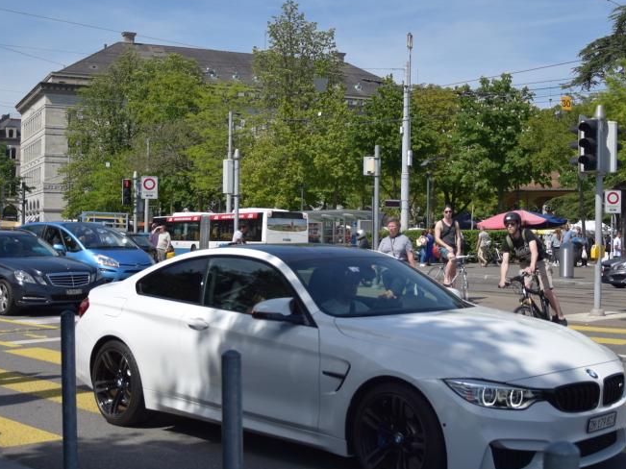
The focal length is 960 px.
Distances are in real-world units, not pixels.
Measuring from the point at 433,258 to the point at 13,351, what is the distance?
46.3 ft

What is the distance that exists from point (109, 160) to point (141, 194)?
120 ft

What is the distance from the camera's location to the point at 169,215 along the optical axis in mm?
56462

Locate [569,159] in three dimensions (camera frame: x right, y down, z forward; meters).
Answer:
(12.41, -3.65, 45.83)

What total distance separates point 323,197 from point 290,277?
1998 inches

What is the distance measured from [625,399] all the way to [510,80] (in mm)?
52374

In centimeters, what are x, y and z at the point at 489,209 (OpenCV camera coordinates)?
(1170, -162, 6292)

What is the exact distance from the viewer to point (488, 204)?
60614 mm

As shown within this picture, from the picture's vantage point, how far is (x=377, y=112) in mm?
60773

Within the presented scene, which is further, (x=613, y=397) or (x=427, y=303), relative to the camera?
(x=427, y=303)

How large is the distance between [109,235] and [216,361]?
16.6 m

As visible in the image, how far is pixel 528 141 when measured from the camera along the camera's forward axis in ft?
161

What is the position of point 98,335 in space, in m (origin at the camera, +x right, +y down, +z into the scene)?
(-1.67, 0.79, 7.60)

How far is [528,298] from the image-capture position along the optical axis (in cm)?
1285

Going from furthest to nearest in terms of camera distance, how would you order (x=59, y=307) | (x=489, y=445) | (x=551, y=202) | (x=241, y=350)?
(x=551, y=202) → (x=59, y=307) → (x=241, y=350) → (x=489, y=445)

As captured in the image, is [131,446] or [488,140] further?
[488,140]

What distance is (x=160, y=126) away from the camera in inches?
2250

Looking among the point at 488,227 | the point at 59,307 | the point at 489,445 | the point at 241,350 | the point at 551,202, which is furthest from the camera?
the point at 551,202

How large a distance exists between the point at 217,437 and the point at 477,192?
51.6m

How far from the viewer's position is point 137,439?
7100 millimetres

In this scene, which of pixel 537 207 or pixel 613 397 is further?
pixel 537 207

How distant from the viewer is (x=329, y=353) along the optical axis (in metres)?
5.75

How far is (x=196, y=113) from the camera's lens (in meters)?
58.9
